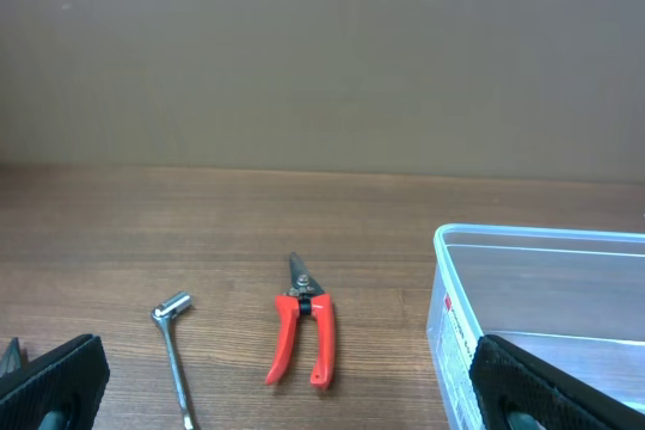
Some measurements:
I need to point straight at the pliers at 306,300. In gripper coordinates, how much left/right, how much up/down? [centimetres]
right 1.3; down 14.8
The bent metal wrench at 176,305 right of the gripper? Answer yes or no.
No.
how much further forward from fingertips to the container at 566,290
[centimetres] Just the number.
18.5
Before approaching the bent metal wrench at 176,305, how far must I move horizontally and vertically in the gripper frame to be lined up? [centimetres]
left 10.1; down 14.8
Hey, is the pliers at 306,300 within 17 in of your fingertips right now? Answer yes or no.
Yes.
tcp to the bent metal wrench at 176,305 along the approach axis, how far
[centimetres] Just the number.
20.0
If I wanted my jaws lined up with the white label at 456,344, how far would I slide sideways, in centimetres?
right 9.8
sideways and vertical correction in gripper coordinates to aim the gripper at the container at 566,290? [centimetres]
right 22.5; down 12.1
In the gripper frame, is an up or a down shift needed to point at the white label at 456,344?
down
